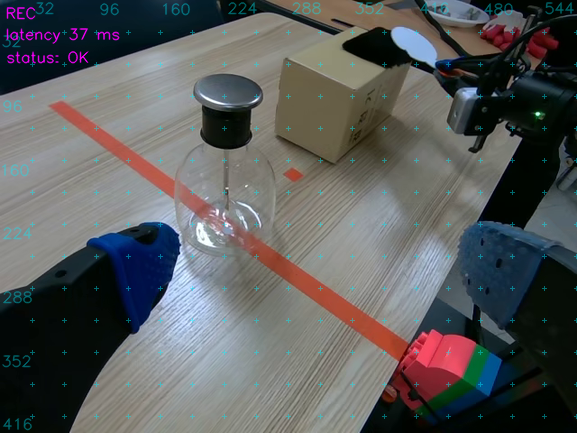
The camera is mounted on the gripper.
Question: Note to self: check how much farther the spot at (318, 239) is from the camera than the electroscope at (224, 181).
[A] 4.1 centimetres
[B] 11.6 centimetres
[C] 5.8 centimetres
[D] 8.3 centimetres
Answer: D

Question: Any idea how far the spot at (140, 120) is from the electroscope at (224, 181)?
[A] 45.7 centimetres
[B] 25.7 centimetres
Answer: B

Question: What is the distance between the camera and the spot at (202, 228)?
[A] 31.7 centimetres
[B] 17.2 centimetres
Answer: A

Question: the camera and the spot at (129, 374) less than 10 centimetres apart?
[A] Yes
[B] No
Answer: B

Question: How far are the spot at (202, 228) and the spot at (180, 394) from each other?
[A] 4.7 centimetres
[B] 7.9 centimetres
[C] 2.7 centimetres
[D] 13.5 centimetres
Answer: D

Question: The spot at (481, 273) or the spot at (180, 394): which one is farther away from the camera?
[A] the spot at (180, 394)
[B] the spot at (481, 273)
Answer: A

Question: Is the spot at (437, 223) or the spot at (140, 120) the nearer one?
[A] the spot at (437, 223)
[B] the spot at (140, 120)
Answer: A

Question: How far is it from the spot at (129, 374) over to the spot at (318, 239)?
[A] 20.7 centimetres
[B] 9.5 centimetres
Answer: A

